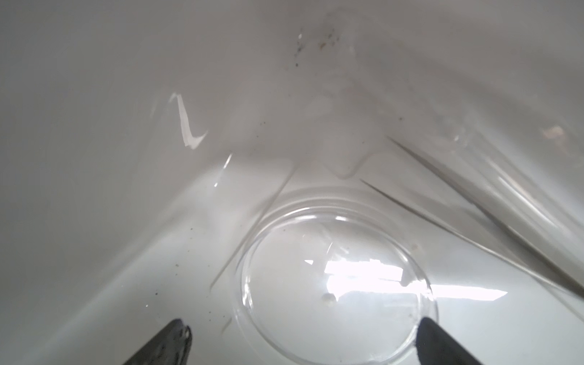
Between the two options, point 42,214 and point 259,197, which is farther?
point 42,214

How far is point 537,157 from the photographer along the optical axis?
83 millimetres

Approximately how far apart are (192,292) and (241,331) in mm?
35

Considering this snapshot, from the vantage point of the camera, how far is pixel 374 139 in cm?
9.5

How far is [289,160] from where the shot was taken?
0.106 metres

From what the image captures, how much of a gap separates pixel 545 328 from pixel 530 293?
0.018 metres

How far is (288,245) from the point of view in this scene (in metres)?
0.116

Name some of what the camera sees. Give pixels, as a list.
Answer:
- round glass dish [335,289]

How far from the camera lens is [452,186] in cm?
9.2

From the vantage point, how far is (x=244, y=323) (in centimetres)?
13.7

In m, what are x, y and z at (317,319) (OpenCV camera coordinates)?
(0.014, 0.067, 0.123)

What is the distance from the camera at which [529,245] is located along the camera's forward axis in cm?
9.1

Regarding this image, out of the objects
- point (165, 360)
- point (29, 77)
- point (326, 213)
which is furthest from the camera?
point (29, 77)

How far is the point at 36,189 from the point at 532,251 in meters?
0.252

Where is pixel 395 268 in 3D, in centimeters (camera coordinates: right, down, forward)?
(4.6, 3.6, 10.6)

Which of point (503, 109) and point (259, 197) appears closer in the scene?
point (503, 109)

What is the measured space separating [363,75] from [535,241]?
89mm

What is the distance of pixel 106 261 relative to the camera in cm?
15.1
